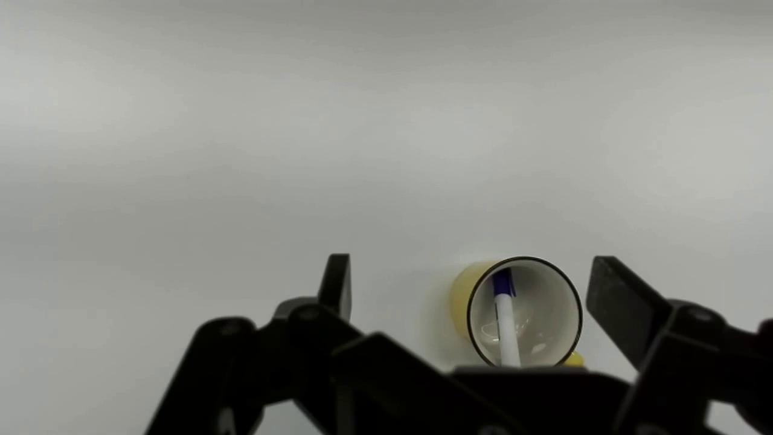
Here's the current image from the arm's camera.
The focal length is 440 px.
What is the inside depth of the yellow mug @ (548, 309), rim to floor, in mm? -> 78
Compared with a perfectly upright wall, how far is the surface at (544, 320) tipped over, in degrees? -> 14
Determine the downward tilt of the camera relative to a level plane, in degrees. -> 85
